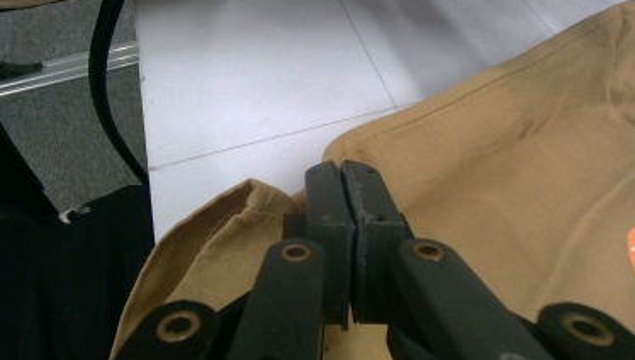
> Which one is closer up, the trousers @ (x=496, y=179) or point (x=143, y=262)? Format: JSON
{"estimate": "trousers @ (x=496, y=179)"}
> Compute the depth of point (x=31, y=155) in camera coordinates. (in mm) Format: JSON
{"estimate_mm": 842}
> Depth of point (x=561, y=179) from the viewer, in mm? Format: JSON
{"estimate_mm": 144}
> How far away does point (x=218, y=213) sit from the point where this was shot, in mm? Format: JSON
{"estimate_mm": 119}
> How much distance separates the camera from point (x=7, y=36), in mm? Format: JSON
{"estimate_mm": 984}
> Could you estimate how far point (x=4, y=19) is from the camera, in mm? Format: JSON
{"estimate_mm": 1011}
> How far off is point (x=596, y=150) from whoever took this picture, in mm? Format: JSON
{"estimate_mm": 155}
